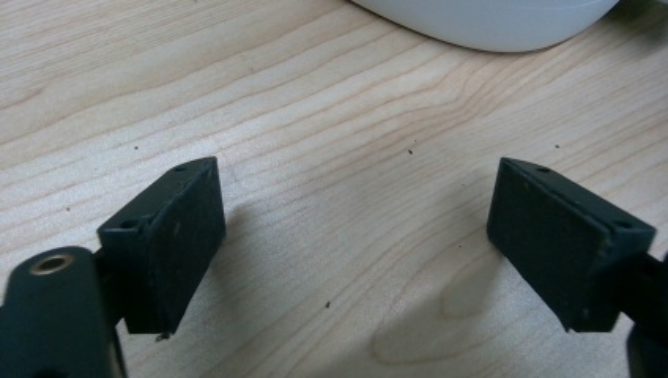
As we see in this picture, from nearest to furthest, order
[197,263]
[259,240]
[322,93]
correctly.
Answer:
[197,263] → [259,240] → [322,93]

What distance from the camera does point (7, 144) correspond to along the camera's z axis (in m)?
0.112

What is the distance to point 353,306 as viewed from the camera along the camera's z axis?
9.3 centimetres

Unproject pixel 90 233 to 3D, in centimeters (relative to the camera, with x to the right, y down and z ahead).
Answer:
(-7.2, 1.3, 10.0)

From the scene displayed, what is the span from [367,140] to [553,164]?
6.1 cm

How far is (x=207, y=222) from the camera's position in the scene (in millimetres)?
84

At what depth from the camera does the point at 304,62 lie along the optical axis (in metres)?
0.128

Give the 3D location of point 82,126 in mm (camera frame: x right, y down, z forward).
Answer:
(-85, -21, 115)

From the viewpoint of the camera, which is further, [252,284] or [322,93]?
[322,93]

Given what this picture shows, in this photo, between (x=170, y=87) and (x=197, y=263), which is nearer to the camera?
(x=197, y=263)

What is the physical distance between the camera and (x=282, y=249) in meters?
0.099

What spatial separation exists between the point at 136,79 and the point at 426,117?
0.105 meters

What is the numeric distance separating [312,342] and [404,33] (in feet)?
0.380

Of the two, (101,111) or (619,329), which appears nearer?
(619,329)

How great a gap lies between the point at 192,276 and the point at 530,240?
77mm

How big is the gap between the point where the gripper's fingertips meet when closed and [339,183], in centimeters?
0.4

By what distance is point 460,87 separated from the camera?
12.4 cm

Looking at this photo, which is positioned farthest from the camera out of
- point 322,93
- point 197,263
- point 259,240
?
point 322,93

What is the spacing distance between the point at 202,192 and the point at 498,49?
11.7 cm

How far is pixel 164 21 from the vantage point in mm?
136

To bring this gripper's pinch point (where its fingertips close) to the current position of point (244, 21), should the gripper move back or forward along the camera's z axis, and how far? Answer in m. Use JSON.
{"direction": "forward", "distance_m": 0.029}

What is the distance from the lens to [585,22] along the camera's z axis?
0.123 meters

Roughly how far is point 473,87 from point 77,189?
137 millimetres

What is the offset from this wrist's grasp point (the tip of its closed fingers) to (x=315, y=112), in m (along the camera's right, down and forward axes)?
(-0.011, -0.022, 0.011)

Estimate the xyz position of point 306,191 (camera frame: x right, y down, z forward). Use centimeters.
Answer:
(-0.9, 0.1, 10.7)

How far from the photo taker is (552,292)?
7.3cm

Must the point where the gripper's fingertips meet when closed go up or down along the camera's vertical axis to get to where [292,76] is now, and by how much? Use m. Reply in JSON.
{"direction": "up", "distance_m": 0.037}
